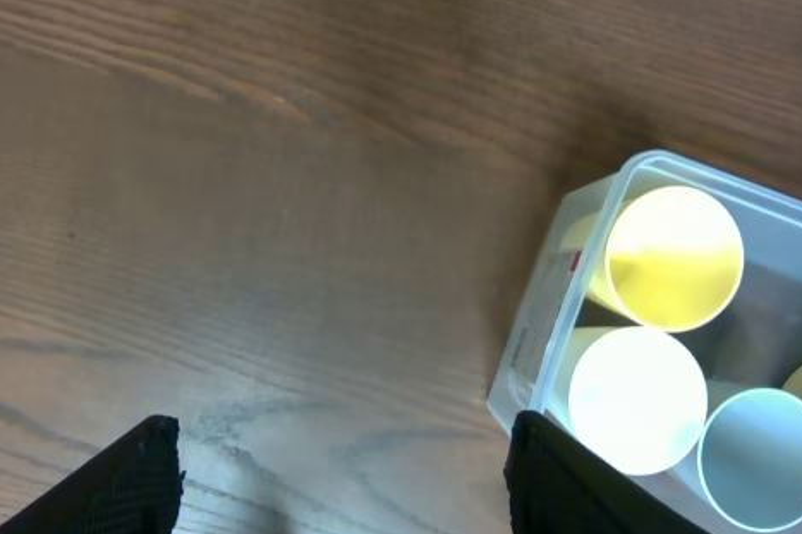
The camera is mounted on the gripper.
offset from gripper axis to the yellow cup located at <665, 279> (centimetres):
right: 19.5, down: 8.8
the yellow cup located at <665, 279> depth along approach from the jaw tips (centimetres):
21.1
